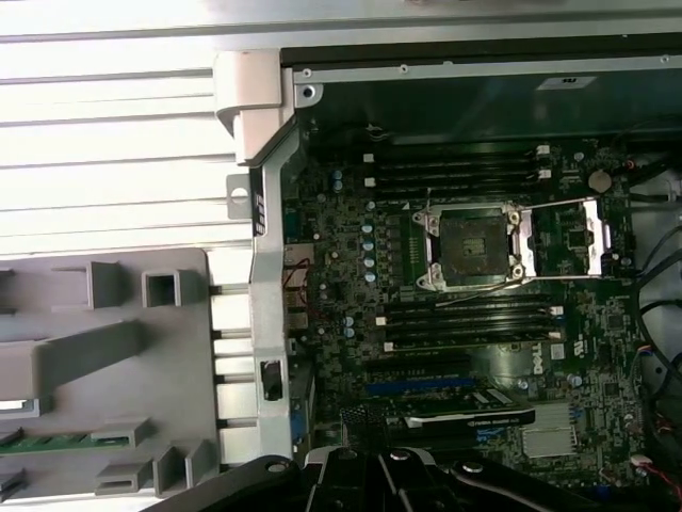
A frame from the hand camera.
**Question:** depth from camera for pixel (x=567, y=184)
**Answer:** about 368 millimeters

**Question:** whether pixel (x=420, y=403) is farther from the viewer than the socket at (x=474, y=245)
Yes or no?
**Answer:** no

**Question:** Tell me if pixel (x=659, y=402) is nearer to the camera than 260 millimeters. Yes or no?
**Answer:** no

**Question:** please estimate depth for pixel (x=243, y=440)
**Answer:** about 375 millimeters

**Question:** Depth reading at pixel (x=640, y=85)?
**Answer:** about 249 millimeters

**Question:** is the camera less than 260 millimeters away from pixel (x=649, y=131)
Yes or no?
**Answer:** no

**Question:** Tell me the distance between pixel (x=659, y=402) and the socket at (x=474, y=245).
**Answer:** about 216 millimeters

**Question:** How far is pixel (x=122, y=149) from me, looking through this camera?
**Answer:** about 382 millimeters

